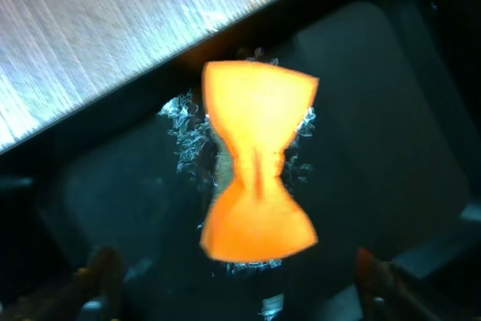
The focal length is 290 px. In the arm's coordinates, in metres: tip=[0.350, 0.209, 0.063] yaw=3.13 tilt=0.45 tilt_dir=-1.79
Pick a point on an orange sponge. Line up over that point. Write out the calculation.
Orange sponge: at (258, 230)
Spot straight below the gripper: (228, 234)
Gap right in the picture ≈ 0.014 m
Gap up in the picture ≈ 0.001 m
Picture right, in the arm's axes = (cos(yaw), sin(yaw)) = (cos(3.13), sin(3.13)) = (-1.000, 0.012)
Picture up, in the arm's axes = (-sin(yaw), cos(yaw)) = (-0.012, -1.000)
Move = gap right * picture right + gap up * picture up = 0.014 * (-1.000, 0.012) + 0.001 * (-0.012, -1.000) = (-0.014, -0.001) m
Goal = tip + move = (0.350, 0.209) + (-0.014, -0.001) = (0.336, 0.208) m
Distance to move = sqrt((-0.014)^2 + (-0.001)^2) = 0.014 m
Lined up before the move (within 0.02 m)? 0.014 < 0.02, so yes
